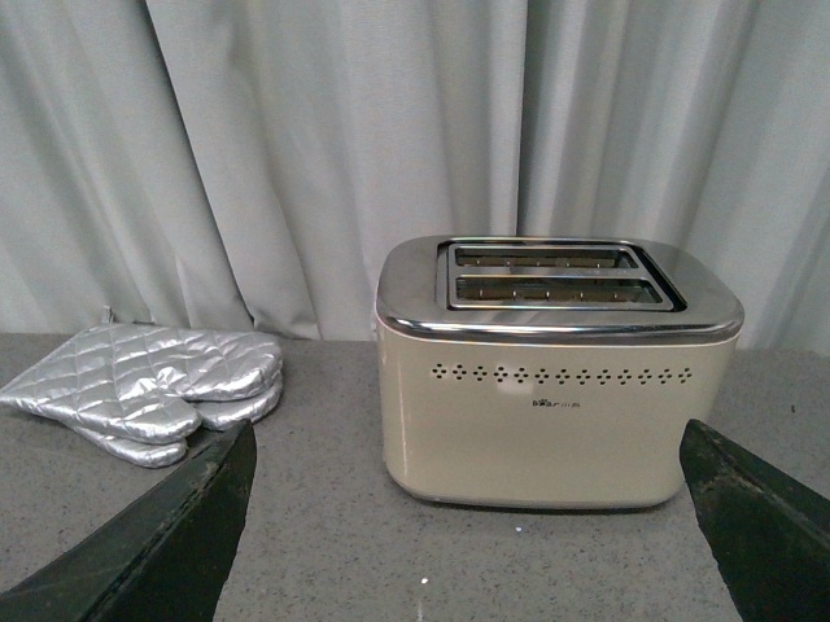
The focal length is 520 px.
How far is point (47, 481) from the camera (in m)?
0.45
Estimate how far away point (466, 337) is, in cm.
32.0
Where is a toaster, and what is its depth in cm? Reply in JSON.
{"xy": [558, 376], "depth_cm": 33.1}
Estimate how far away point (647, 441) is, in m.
0.36
